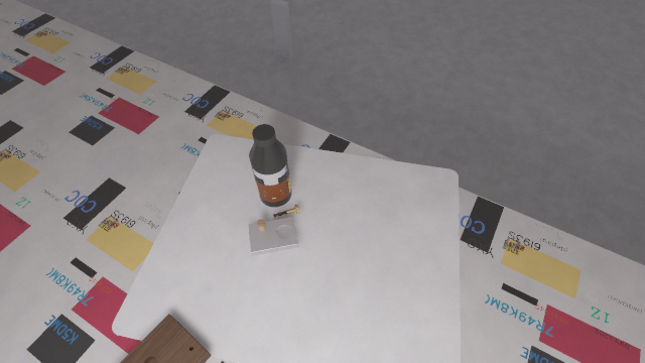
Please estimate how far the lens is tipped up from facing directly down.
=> 36°
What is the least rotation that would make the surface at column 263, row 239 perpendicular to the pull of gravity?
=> 0°
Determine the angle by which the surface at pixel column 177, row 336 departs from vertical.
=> 90°
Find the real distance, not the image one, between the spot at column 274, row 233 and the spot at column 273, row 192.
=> 6.1 centimeters
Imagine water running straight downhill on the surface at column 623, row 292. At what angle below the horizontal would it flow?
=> 0°
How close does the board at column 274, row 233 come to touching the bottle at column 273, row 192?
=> 2.9 centimeters
